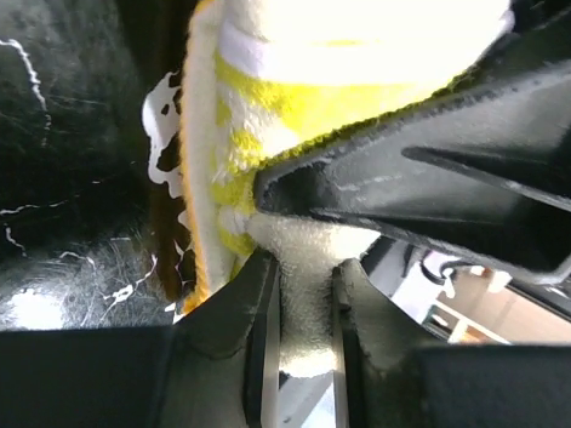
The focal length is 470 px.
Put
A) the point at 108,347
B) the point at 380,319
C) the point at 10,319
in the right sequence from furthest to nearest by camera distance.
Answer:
the point at 10,319 → the point at 380,319 → the point at 108,347

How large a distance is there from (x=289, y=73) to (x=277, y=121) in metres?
0.011

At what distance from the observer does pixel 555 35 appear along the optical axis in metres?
0.085

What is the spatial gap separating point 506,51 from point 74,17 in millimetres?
81

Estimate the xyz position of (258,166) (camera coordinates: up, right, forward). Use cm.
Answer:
(1.1, -0.6, 10.6)

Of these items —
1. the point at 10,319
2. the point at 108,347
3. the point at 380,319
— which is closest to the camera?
the point at 108,347

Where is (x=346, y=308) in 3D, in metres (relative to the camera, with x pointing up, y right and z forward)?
(-0.019, 0.012, 0.094)

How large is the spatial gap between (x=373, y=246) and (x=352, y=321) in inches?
11.45

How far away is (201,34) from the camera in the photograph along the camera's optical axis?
100 millimetres

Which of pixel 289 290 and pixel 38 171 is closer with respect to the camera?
pixel 38 171

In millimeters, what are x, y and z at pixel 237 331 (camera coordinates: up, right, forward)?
(-19, -8, 77)

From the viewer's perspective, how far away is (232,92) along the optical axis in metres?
0.099

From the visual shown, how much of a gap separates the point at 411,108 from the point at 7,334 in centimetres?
8.2

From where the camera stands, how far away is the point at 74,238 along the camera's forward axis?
0.106 metres

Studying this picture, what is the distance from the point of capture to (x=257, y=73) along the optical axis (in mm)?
93

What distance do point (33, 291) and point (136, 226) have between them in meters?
0.027

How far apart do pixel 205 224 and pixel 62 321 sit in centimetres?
4.1

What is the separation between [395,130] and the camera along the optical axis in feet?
0.319

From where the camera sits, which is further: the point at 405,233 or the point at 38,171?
the point at 405,233

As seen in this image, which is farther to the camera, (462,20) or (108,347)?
(462,20)

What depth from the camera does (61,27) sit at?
0.080 metres

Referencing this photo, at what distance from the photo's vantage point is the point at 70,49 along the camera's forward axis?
3.30 inches

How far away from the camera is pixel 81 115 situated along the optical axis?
0.092 metres
